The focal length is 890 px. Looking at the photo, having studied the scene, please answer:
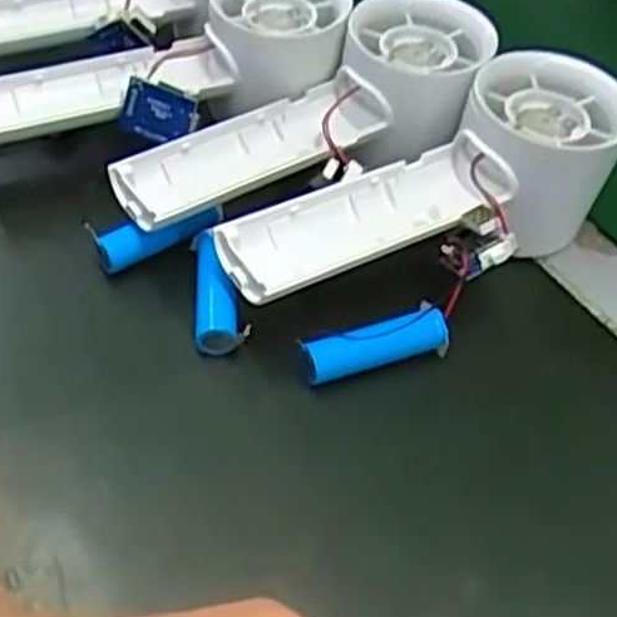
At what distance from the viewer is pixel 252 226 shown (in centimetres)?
30.4

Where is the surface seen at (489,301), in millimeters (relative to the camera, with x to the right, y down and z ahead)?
(66, -3, 339)

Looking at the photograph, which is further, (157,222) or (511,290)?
(511,290)

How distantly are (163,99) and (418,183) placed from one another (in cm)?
10.1

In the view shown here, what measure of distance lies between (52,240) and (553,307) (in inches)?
7.54

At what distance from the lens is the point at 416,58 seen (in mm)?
361

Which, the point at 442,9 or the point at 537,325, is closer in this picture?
the point at 537,325

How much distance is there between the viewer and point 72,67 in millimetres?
352

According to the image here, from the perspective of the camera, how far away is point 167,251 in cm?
32.8

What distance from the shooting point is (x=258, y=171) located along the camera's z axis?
0.330m

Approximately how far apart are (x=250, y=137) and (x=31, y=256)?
0.313ft

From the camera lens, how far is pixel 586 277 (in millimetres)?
357

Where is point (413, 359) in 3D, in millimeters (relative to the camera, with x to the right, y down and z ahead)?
(35, 17, 311)

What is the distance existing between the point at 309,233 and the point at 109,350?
82 mm

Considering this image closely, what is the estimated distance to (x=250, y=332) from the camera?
0.300 metres

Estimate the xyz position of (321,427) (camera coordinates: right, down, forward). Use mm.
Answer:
(4, 39, 295)

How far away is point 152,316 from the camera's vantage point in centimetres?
31.5

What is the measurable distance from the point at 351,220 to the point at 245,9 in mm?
107

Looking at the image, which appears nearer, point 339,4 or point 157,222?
point 157,222

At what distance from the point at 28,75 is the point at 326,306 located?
0.506 feet

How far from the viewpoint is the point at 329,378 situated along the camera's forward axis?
298mm
